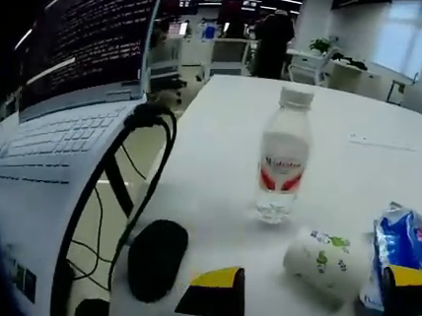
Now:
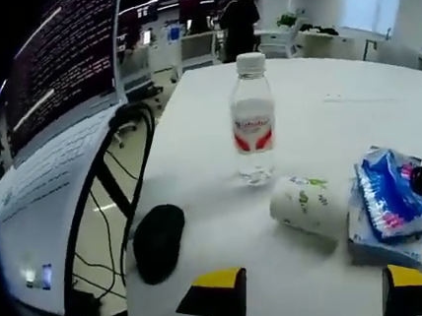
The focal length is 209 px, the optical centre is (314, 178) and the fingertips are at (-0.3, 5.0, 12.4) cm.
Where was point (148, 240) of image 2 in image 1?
[146, 254]
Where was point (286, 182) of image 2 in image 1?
[306, 236]
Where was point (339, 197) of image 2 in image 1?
[360, 261]
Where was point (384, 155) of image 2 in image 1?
[404, 215]
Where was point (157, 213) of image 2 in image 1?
[160, 227]
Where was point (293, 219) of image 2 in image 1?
[306, 274]
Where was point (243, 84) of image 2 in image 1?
[282, 117]
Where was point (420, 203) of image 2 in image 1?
out of view
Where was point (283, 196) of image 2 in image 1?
[301, 250]
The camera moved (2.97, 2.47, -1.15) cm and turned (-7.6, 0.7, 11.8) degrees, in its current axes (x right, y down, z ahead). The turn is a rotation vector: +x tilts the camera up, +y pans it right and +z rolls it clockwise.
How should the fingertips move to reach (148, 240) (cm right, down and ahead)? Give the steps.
Match in image 1: (146, 254)
Lens distortion: too large to triangulate
Depth by eye ≈ 17.0 cm
Right of the camera ≈ -18.6 cm
Down from the camera ≈ 7.0 cm
Offset = (right, down, depth) − fingertips = (-18.6, 7.0, 17.0) − (-0.3, 5.0, 12.4) = (-18.3, 2.0, 4.6) cm
Would the fingertips close on that exact spot? no
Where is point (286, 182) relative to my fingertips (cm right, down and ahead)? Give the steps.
Match in image 1: (306, 236)
Lens distortion: small
Without the rotation = (306, 236) rotated by (7.6, -0.7, -11.8) degrees = (313, 208)
Parallax in x = 313 − 286 = 27 px
Pixels from centre = 313 − 314 = -1 px
Depth = (focal length × move right − pixels from centre × move ahead) / parallax = (209 × 2.97 − (-1) × (-1.15)) / 27 = (620.73 − 1.15) / 27 = 619.58 / 27 = 22.9 cm
Right of the camera = (x − centre x) × depth / focal length = (286 − 314) × 22.9 / 209 = -3.1 cm
Down from the camera = (y − centre y) × depth / focal length = (182 − 178) × 22.9 / 209 = 0.4 cm
Offset = (right, down, depth) − fingertips = (-3.1, 0.4, 22.9) − (-0.3, 5.0, 12.4) = (-2.8, -4.6, 10.5) cm
Would the fingertips close on that exact spot? no
